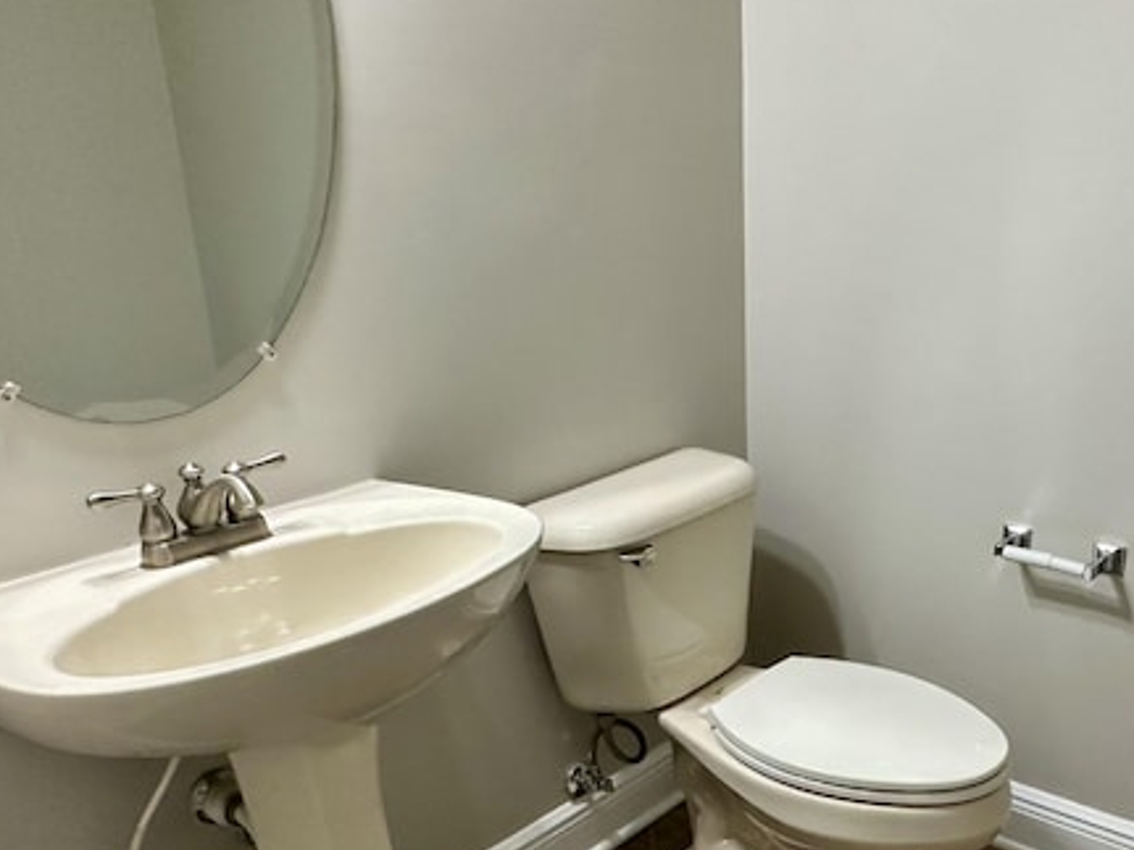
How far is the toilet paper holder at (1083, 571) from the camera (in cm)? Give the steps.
Edges: (997, 541), (1126, 568)
Actual size ~ 21.3 cm
Size in pixels = sqrt((1126 - 997)**2 + (568 - 541)**2) = 132 px
Focal length ~ 1010 px
Distance from the camera = focal length * actual size / size in pixels = 1010 * 21.3 / 132 = 163.0 cm
